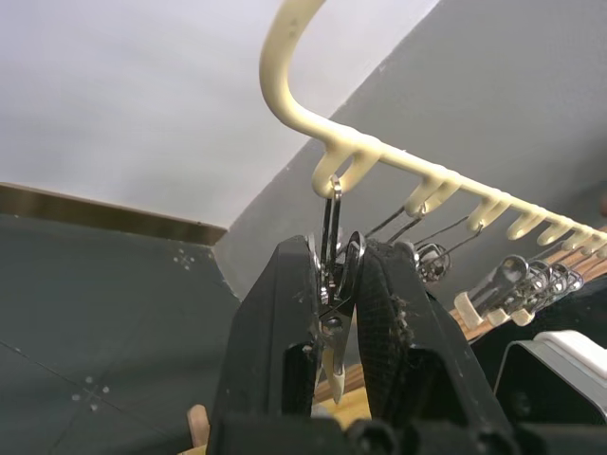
### Calculate the distance from point (x=580, y=110) to the clip at (x=333, y=283). Give it in mm. No need to be exact.
Point (x=580, y=110) and the clip at (x=333, y=283) are 816 millimetres apart.

### Would you say point (x=113, y=395) sits under 400 millimetres away from the camera?
no

### Estimate depth: the clip at (x=333, y=283). Give it in mm. No need to be exact.
The camera is separated from the clip at (x=333, y=283) by 94 millimetres.

### How far back from the lens is point (x=303, y=154)? Give it in mm. No need to be exact.
The scene depth at point (x=303, y=154) is 1005 millimetres.

### Point (x=592, y=67) vs point (x=423, y=341): is the first one nearer the camera?
no

### Tell me the distance from the camera to point (x=580, y=110). Give it in mm. No need to be exact.
The depth of point (x=580, y=110) is 687 millimetres.

### Point (x=416, y=33) is how far from the camera? Give it in mm. No need to be exact.
Point (x=416, y=33) lies at roughly 831 millimetres from the camera.

### I'd like the distance from the camera to point (x=104, y=409). Give it in mm. No need to be exact.
The image puts point (x=104, y=409) at a depth of 755 millimetres.

